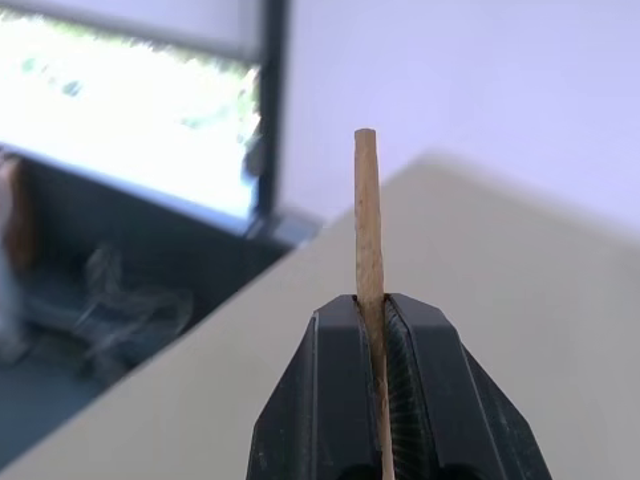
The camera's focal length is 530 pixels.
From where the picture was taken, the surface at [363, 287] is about 9.8 centimetres away.
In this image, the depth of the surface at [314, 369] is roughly 7.1 centimetres.
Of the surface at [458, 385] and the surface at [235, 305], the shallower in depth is the surface at [458, 385].
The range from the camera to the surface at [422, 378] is 6.8 centimetres.
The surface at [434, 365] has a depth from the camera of 7.0 centimetres.
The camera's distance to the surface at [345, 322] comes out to 8.0 centimetres.
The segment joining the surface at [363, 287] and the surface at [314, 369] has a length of 2.9 centimetres.
